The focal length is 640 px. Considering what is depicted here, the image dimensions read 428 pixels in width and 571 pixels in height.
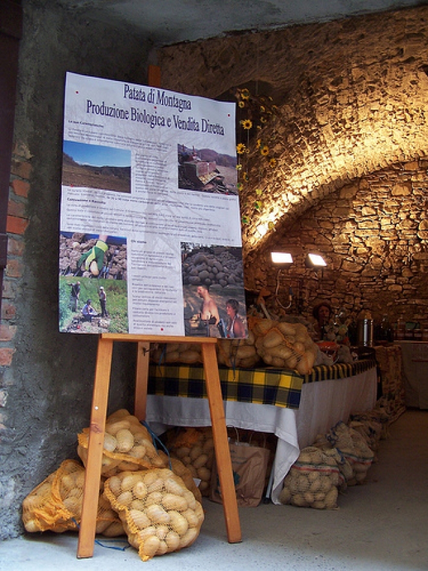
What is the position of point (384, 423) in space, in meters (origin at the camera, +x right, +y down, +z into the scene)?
(1.50, 1.21, 5.64)

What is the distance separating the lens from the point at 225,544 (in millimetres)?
2703

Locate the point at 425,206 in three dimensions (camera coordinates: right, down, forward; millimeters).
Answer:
(2926, -1089, 8852)

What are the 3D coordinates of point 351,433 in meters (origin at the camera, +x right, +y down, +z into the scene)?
(0.90, 0.98, 4.22)

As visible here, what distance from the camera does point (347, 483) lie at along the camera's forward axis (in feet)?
12.9

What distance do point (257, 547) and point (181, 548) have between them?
323mm

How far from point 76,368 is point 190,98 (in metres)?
1.33

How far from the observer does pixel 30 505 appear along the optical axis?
2619 mm

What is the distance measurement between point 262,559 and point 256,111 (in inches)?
168

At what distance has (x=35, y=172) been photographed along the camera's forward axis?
2.77 meters

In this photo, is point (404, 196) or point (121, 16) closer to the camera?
point (121, 16)

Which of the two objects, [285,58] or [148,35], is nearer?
[148,35]

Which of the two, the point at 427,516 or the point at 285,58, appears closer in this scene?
the point at 427,516

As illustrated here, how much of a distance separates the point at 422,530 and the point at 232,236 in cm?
166

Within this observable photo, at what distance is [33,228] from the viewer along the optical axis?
275 centimetres

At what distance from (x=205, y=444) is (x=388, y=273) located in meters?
6.15

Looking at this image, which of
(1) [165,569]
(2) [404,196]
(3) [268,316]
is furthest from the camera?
(2) [404,196]

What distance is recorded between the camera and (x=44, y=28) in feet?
9.11

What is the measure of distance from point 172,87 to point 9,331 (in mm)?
1830

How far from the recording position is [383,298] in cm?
910

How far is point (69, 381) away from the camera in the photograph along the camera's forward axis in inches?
115

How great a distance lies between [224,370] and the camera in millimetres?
3568

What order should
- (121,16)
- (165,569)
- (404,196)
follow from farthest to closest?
(404,196)
(121,16)
(165,569)
